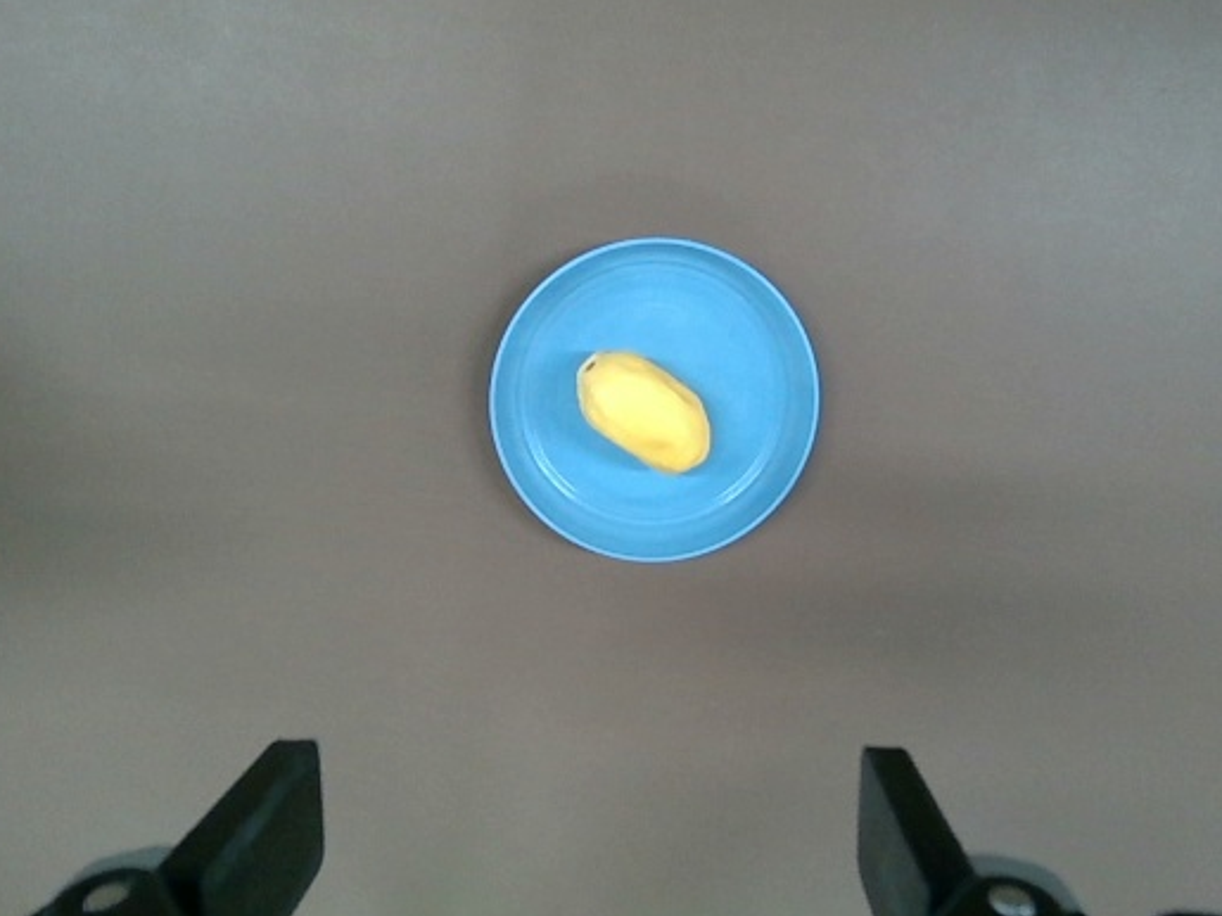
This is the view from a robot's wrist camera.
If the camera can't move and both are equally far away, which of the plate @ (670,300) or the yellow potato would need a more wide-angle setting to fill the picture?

the plate

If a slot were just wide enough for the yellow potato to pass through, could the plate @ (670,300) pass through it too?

no

